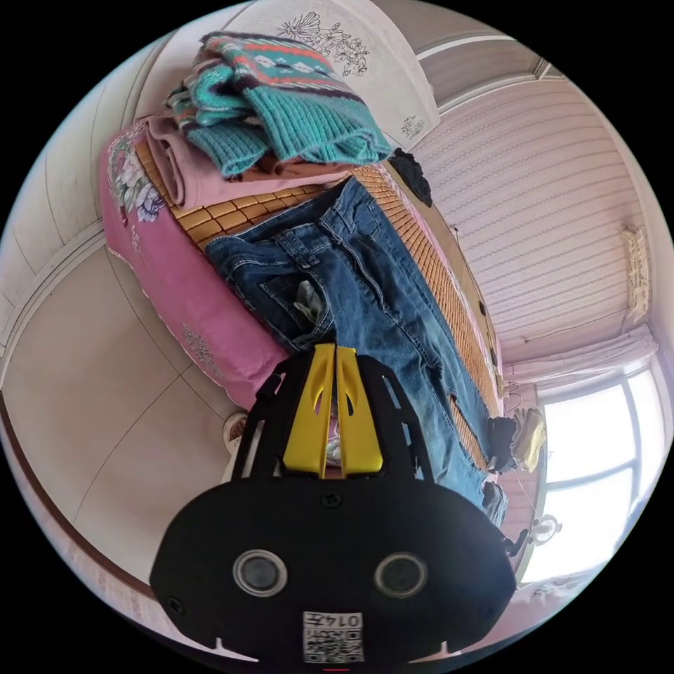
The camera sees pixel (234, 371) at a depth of 0.22 m.
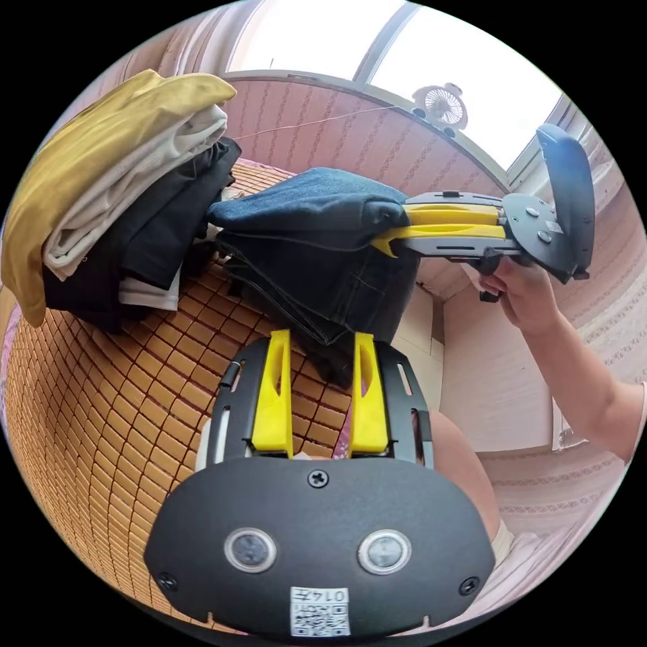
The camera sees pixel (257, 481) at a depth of 0.04 m.
